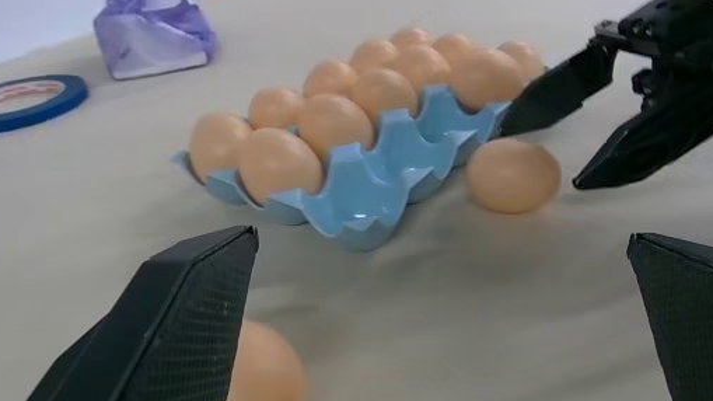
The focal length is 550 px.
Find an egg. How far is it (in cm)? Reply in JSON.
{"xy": [279, 161], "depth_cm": 27.4}
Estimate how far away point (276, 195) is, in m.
0.261
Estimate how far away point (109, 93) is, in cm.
51.1
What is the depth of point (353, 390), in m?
0.198
